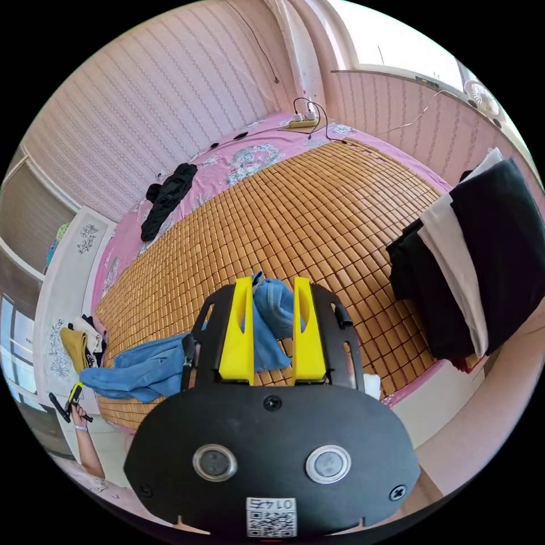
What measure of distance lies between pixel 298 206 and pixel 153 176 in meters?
1.639

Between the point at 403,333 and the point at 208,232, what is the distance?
2.072 ft

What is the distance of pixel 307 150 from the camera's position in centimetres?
57.8

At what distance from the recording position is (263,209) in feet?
1.602

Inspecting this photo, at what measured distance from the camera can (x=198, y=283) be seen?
457 mm

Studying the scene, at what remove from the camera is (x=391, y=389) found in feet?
0.676

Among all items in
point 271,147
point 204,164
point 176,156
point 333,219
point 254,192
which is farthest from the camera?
point 176,156

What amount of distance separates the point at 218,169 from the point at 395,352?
1.070 meters

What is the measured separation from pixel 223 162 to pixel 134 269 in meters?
0.797

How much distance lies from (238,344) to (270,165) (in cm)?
74.4

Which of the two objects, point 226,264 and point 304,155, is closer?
point 226,264

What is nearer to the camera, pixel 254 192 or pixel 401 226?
pixel 401 226

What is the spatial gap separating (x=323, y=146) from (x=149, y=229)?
0.974 m

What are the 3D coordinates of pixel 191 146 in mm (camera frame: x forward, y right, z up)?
(1069, -768, 1227)

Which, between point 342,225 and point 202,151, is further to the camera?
point 202,151

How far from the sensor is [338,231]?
0.372 metres

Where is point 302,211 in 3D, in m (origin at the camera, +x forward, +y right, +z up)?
(0.433, 0.085, 0.190)

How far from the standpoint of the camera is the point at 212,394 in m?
0.045

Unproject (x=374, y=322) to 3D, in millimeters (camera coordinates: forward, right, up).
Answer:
(269, 201, -89)

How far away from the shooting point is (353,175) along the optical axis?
432mm

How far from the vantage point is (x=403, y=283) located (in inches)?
7.97

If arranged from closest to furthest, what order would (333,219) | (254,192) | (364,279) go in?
1. (364,279)
2. (333,219)
3. (254,192)

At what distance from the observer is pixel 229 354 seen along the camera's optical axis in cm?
6.5
